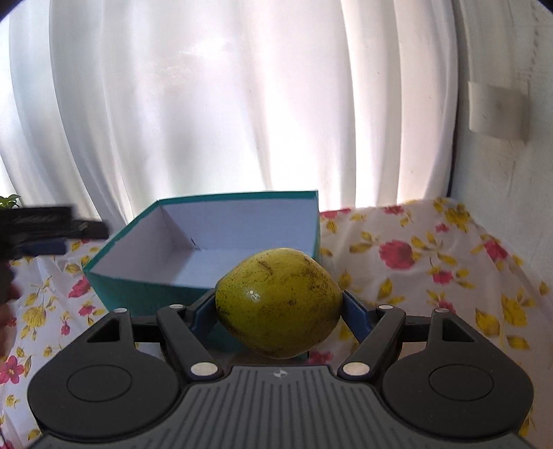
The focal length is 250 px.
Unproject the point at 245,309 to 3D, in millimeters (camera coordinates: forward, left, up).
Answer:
(103, 14, -32)

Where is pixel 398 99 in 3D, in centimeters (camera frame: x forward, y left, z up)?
(39.4, -21.9, 24.6)

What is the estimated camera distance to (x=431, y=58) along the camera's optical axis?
35.1 centimetres

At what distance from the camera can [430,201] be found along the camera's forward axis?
0.50 metres

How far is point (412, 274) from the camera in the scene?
340 mm

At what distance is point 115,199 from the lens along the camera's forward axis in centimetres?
50.6

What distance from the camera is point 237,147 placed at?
46.1 centimetres

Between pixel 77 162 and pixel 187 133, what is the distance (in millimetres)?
276

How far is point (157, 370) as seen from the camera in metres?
0.05

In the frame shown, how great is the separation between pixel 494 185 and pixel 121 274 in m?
0.66

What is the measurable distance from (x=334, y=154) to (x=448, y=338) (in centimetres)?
43.3

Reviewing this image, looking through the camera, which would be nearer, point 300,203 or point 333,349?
point 333,349

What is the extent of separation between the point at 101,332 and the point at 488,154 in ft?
1.85

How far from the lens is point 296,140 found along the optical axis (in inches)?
17.75

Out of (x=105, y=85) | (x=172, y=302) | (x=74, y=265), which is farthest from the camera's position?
(x=74, y=265)

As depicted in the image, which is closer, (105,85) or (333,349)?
(333,349)

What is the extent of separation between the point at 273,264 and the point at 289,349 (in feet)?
0.12

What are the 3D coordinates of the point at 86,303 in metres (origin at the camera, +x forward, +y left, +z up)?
(0.357, 0.351, -0.130)

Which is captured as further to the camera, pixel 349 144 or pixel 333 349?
pixel 349 144

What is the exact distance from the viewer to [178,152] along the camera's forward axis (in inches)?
18.15

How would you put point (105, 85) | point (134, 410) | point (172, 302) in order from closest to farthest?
point (134, 410), point (172, 302), point (105, 85)

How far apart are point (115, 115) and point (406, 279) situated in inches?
23.15

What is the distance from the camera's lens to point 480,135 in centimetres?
35.6
